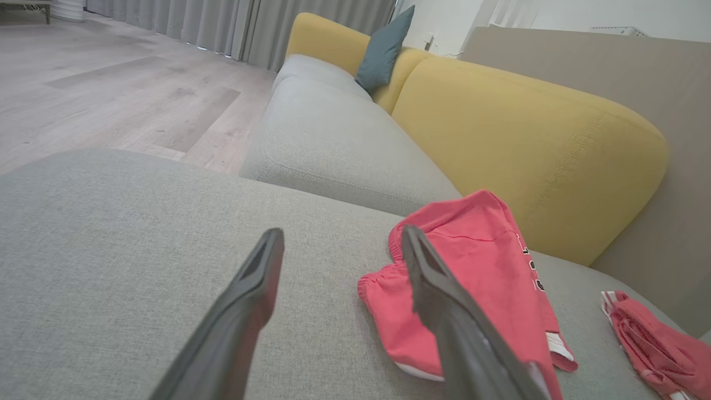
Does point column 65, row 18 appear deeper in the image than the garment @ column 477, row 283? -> Yes.
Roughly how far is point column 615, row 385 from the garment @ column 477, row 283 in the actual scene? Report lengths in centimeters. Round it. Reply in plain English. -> The straight-line distance between point column 615, row 385 and the garment @ column 477, row 283 is 21 cm.
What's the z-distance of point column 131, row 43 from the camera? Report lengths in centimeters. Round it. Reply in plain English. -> The range from the camera to point column 131, row 43 is 238 cm.
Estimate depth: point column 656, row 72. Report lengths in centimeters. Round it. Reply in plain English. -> The camera is separated from point column 656, row 72 by 80 cm.
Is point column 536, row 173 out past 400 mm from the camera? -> Yes.
